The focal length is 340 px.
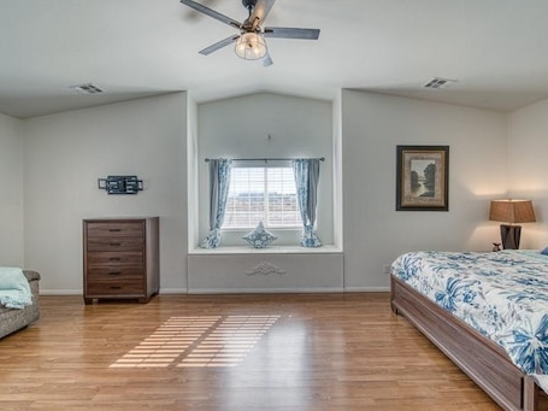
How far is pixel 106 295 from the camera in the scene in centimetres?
455

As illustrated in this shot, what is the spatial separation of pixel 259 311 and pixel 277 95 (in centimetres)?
337

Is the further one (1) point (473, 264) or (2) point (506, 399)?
(1) point (473, 264)

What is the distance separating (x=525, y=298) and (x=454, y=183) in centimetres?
319

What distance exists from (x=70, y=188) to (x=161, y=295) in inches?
82.2

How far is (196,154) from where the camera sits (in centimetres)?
549

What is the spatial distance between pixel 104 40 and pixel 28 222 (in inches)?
132

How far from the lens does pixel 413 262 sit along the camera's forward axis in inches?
142

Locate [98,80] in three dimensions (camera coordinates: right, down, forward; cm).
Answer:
(-209, -149, 405)

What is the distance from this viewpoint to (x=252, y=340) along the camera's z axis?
3.31 m

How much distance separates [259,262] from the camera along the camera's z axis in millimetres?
4991

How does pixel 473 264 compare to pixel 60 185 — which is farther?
pixel 60 185

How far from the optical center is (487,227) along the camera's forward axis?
509 centimetres

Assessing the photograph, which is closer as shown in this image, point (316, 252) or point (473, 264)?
point (473, 264)

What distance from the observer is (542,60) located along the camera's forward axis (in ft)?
11.2

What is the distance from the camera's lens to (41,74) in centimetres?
365

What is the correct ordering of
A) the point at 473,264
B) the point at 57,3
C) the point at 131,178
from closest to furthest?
the point at 57,3, the point at 473,264, the point at 131,178

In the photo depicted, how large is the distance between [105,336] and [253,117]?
3.68m

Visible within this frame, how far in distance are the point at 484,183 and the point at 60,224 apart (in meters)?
6.30

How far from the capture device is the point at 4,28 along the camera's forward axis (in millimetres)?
2726

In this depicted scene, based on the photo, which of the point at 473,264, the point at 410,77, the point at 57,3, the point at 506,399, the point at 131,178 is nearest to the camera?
the point at 506,399

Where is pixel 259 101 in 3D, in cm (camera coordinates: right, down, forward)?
(-24, -169, 553)

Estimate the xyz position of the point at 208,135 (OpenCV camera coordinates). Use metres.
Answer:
(-1.06, -1.14, 5.53)
